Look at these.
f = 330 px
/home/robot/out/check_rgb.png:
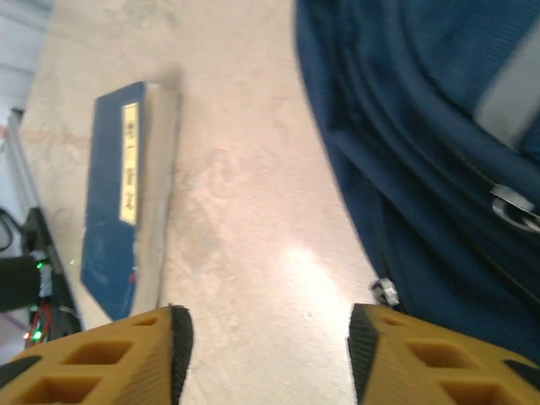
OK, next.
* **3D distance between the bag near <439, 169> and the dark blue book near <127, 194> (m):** 0.232
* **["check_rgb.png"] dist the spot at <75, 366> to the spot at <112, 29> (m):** 0.356
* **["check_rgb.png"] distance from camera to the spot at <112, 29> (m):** 0.328
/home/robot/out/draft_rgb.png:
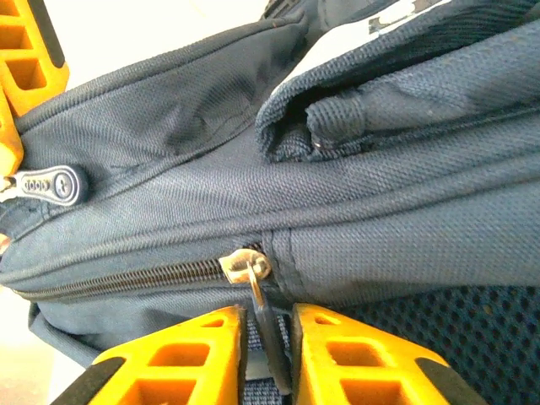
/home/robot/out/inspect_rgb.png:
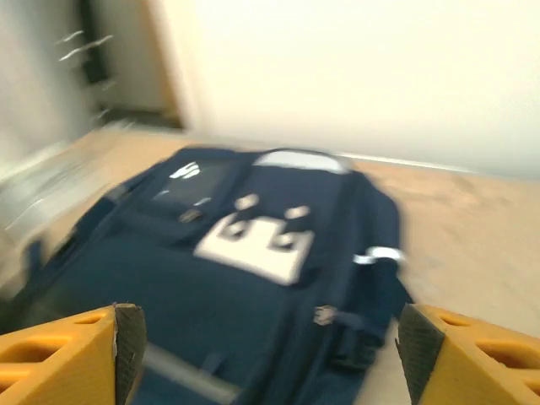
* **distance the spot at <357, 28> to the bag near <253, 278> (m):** 0.439
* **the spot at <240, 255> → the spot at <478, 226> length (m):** 0.312
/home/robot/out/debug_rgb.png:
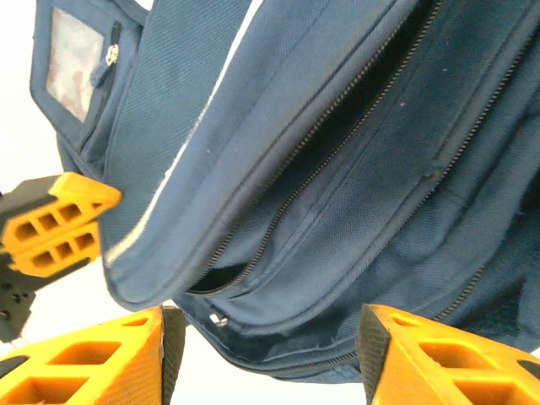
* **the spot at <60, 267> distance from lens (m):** 0.199
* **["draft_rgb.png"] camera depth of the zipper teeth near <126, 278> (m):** 0.108
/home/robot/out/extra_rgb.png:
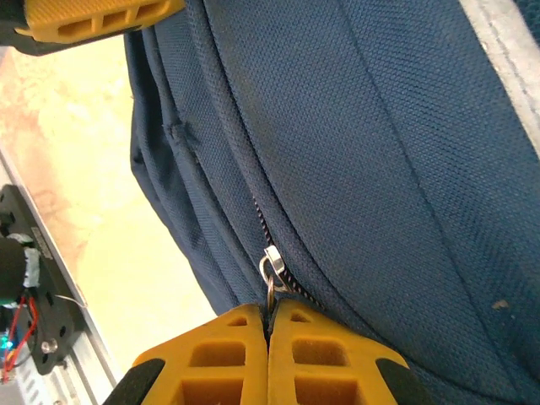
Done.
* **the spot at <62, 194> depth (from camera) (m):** 0.321
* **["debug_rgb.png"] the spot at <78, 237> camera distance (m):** 0.204
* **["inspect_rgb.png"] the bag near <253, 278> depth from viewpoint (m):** 0.300
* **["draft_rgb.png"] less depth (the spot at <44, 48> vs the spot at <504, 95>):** spot at <504, 95>
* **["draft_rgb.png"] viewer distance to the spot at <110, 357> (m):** 0.063
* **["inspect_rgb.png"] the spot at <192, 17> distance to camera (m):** 0.623
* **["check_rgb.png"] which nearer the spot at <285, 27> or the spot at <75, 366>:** spot at <75, 366>
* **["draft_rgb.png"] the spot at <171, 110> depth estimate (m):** 0.092
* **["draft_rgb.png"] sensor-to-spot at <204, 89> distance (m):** 0.096
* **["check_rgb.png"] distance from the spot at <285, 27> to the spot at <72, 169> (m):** 0.306
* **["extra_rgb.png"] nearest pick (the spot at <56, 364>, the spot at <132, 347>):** spot at <132, 347>
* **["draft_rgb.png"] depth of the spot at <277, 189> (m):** 0.081
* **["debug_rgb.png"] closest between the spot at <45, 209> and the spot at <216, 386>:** spot at <45, 209>
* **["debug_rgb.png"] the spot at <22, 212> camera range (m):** 0.181
